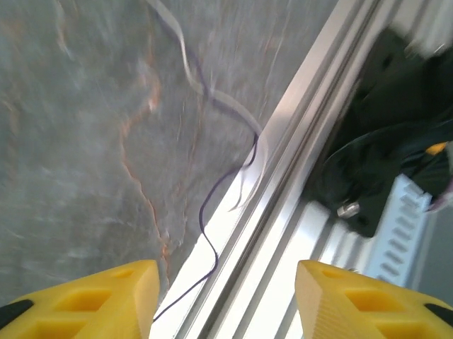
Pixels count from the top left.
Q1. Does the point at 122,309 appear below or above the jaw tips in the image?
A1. below

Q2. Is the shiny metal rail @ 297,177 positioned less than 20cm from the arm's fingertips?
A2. yes

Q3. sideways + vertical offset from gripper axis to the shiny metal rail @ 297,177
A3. right: 5.4cm, down: 2.5cm

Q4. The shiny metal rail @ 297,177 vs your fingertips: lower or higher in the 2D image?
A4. higher

